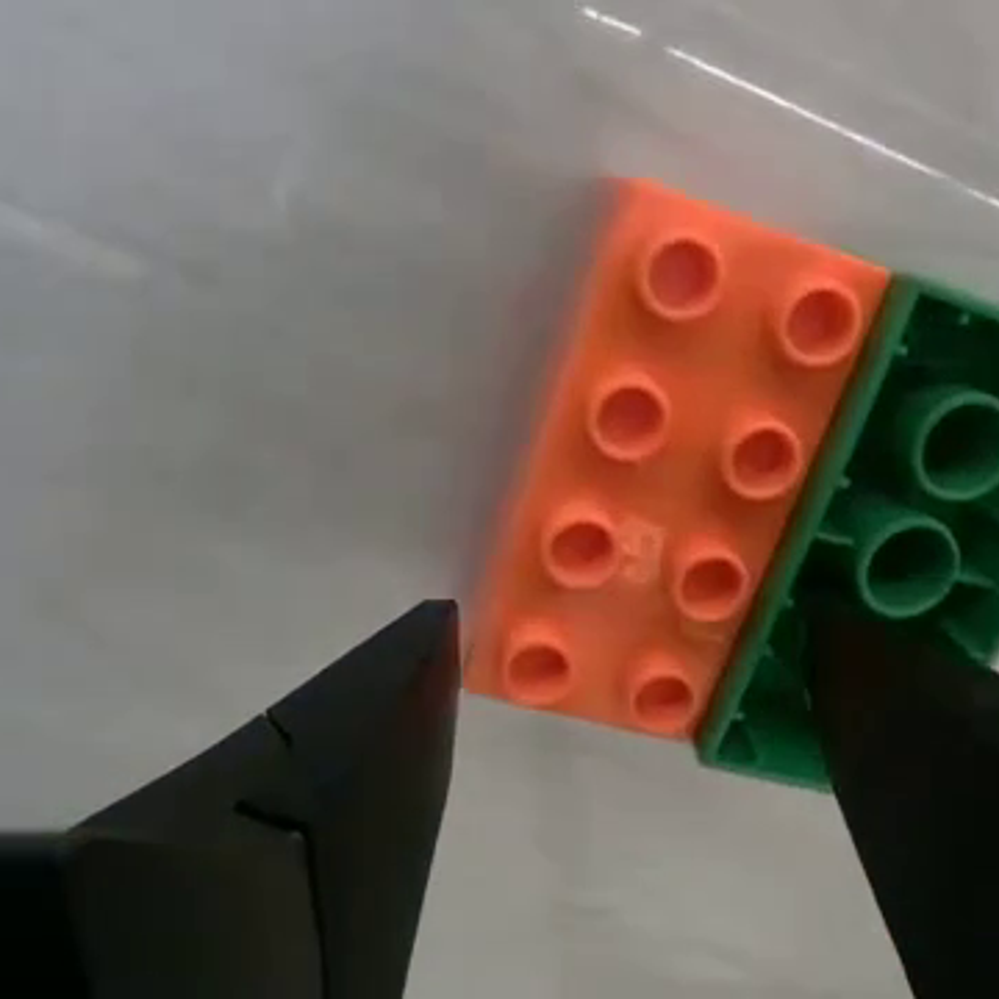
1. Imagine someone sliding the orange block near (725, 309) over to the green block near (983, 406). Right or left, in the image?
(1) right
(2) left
1
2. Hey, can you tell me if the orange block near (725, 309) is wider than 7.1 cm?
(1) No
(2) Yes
1
